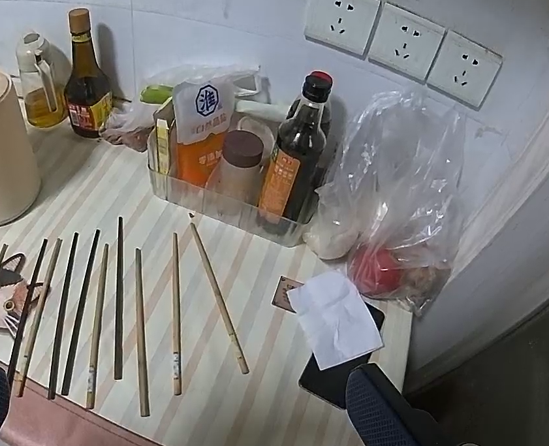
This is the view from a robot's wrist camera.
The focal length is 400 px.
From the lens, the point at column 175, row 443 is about 0.398 metres away.
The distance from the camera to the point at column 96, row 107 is 0.616 metres.
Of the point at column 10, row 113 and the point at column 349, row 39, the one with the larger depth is the point at column 349, row 39.
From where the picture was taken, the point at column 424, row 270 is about 0.563 metres away.
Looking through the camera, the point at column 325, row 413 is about 0.465 metres away.
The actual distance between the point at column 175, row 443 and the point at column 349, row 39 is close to 0.550 metres.
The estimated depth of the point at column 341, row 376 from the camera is 0.492 metres.
